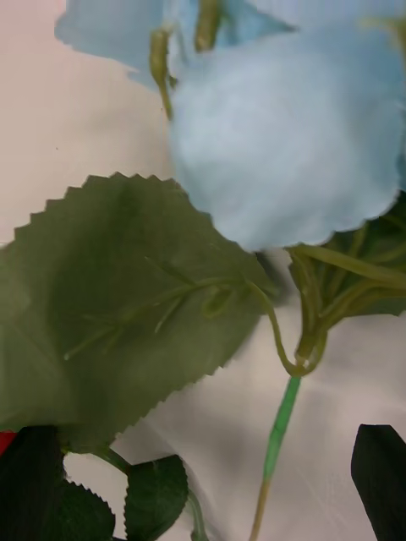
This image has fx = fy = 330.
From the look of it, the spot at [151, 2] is 100 millimetres from the camera.
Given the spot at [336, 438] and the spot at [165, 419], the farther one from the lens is the spot at [165, 419].
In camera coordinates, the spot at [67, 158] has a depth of 129 millimetres.
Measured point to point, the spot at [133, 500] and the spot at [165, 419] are 33 millimetres apart.
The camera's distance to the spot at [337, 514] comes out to 133 millimetres.
